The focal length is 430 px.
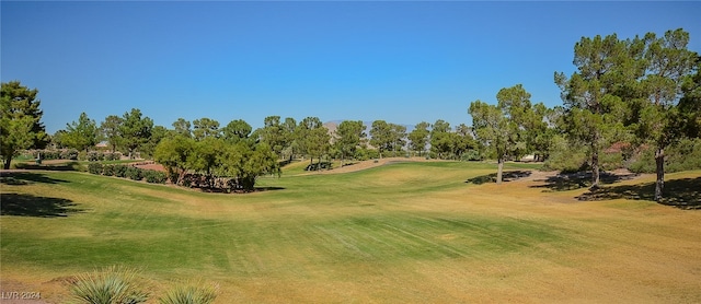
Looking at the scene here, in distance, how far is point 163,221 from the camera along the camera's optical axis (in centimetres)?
3011

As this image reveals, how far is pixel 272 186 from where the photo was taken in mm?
65562

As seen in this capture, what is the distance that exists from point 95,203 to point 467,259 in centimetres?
2923

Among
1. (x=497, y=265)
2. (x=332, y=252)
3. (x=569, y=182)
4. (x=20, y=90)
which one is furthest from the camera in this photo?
(x=20, y=90)

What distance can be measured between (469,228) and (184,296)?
19.8 m

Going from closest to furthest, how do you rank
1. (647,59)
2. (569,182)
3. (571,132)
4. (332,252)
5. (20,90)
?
(332,252), (647,59), (571,132), (569,182), (20,90)

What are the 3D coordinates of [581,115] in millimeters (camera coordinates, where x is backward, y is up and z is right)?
(-37250, 3157, 19837)

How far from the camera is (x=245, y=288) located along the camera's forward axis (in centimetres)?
1463

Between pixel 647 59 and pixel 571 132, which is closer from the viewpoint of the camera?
pixel 647 59

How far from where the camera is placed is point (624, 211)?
28.6m

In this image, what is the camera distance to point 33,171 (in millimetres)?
48562

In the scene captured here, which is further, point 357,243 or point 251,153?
point 251,153

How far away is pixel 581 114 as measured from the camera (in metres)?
37.2

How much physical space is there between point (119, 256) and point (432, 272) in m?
13.2

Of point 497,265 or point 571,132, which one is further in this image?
point 571,132

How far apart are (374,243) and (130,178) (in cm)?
4310

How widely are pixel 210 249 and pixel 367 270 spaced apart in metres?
8.60

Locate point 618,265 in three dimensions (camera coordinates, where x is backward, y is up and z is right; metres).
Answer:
(-16.61, -4.35, 10.27)

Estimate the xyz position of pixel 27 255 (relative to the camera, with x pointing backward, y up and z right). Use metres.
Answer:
(-17.53, -4.19, -13.06)

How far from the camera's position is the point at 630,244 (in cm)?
1973

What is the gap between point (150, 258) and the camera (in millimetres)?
18781

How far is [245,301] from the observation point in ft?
43.2

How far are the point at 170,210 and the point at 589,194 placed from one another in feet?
119
